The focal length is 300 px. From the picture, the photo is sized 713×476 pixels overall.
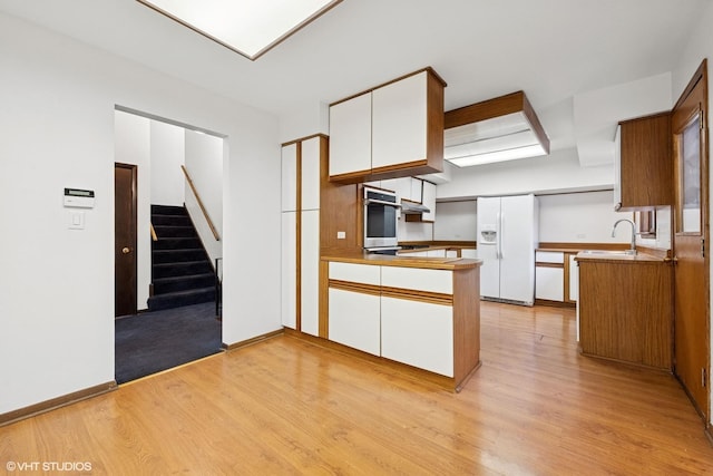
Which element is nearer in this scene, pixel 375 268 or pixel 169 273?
pixel 375 268

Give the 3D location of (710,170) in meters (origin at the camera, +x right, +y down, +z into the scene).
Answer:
(2.04, -0.39, 1.71)

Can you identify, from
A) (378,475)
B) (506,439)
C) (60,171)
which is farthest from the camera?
(60,171)

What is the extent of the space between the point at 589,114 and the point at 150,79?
13.1ft

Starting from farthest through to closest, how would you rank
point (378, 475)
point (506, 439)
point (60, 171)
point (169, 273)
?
point (169, 273)
point (60, 171)
point (506, 439)
point (378, 475)

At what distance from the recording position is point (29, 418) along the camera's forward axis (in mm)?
1883

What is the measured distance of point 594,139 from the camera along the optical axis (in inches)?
132

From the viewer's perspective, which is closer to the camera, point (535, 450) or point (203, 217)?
point (535, 450)

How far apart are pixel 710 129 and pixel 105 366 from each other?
4.25 meters

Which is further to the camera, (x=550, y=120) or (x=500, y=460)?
(x=550, y=120)

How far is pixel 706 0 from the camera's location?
5.65 ft

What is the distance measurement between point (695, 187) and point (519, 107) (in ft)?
4.59

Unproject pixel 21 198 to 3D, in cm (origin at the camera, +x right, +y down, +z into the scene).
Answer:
(-215, -25, 191)

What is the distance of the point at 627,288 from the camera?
2.65m

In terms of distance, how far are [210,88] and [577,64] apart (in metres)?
3.20

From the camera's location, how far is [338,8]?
178cm

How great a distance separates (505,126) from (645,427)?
2.68 m

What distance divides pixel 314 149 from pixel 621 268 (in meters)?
3.14

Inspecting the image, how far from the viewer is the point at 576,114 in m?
2.98

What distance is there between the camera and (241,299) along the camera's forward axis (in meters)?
3.09

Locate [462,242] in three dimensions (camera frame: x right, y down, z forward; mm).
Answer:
(2217, 93, 6195)

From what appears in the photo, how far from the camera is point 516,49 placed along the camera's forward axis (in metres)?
2.18

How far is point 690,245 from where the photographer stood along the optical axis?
6.73ft
